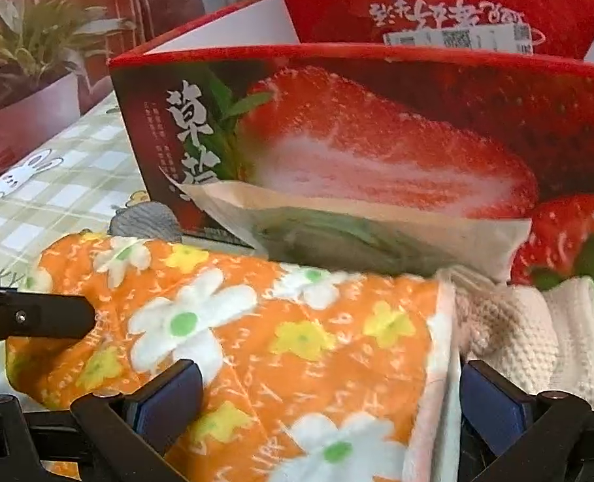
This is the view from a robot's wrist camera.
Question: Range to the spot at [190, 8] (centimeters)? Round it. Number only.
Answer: 74

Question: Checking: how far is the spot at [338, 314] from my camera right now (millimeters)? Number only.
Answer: 157

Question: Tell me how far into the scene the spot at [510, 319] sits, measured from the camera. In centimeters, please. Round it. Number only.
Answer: 16

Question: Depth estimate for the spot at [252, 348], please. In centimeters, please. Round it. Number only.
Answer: 15

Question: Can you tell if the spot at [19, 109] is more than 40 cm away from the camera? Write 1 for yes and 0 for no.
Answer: 1

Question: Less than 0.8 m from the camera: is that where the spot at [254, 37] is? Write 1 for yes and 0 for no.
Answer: 1

